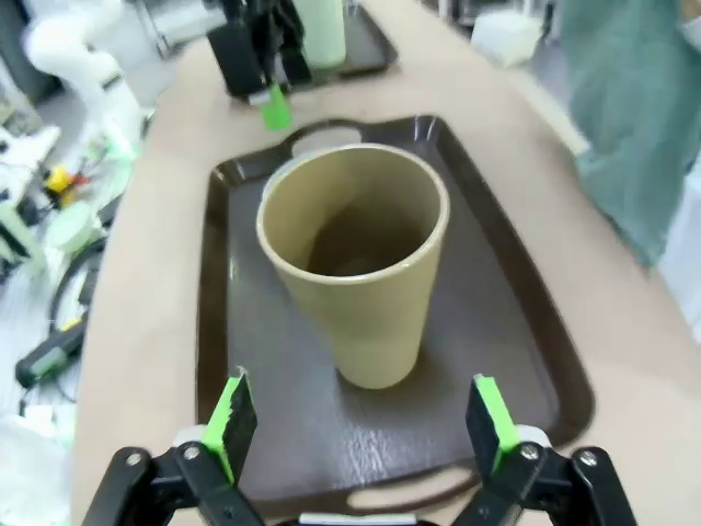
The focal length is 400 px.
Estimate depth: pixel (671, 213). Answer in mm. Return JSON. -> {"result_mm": 266}
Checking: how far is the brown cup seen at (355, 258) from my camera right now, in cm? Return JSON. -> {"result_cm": 27.2}
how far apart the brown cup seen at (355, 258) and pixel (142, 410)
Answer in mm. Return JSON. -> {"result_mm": 233}
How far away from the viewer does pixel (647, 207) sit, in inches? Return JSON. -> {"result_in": 11.4}
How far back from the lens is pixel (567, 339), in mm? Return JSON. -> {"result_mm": 268}
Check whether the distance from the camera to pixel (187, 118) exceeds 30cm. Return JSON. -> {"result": true}
